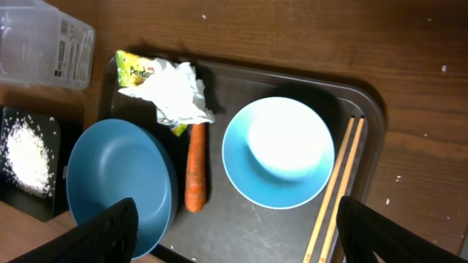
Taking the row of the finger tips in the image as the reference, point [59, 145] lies above it.
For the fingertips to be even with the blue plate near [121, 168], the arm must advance 25.5 cm.
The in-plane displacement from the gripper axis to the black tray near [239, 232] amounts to 0.9 cm to the right and 18.8 cm down.
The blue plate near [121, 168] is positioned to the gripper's left.
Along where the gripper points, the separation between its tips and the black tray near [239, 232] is 16.2 cm.
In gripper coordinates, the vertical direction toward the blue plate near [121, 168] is down.
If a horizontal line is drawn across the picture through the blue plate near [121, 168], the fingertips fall below it.
